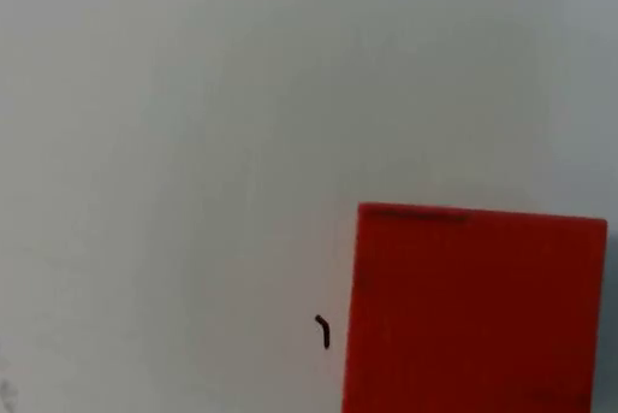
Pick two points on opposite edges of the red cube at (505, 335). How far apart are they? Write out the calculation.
Actual span ≈ 4.7 cm
Edge pixels: (350, 322), (595, 343)
Span in the image = sqrt((595 - 350)^2 + (343 - 322)^2) = 246 px
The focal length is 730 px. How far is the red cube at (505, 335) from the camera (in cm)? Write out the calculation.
Distance = focal length * actual span / span in the image = 730 * 4.7 / 246 = 13.9 cm
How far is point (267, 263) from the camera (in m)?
0.197
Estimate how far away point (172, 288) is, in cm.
19.9
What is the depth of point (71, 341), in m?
0.202
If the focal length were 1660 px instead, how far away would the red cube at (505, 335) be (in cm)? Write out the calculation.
Distance = focal length * actual span / span in the image = 1660 * 4.7 / 246 = 31.7 cm
